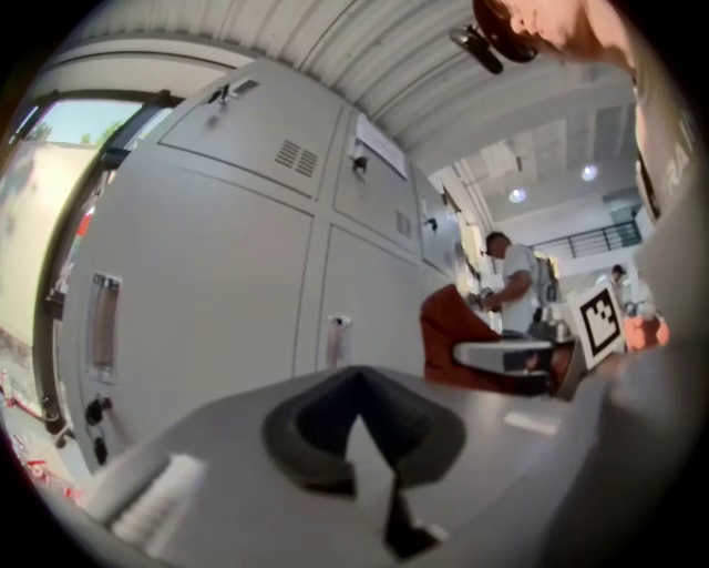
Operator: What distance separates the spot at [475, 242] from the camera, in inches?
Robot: 208.9 inches
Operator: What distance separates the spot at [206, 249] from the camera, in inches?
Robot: 5.7 inches
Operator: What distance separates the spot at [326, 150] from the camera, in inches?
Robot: 11.0 inches
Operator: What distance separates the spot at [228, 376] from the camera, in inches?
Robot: 5.5 inches
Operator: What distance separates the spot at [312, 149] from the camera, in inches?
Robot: 10.1 inches
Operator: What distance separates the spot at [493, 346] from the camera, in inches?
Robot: 5.0 inches
